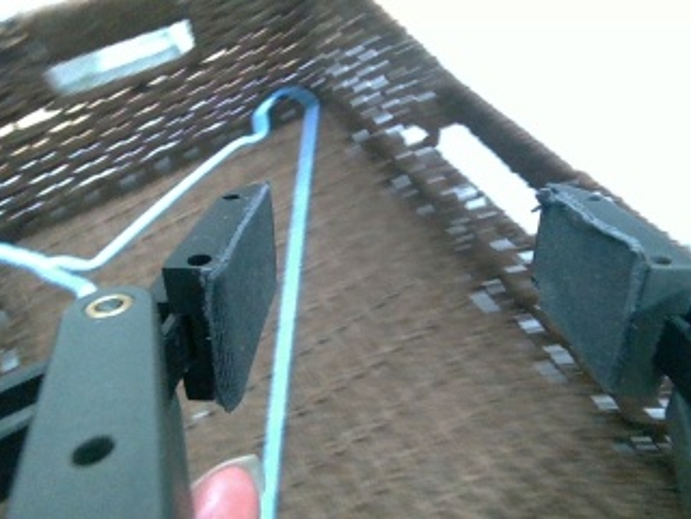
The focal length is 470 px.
pixel (x=497, y=48) camera distance = 42.3 cm.
camera range to pixel (x=558, y=277) = 10.4 cm.
pixel (x=491, y=107) depth estimate = 21.5 cm.
pixel (x=407, y=303) distance to camera = 27.7 cm.
lens-to-pixel (x=312, y=219) distance = 31.3 cm.
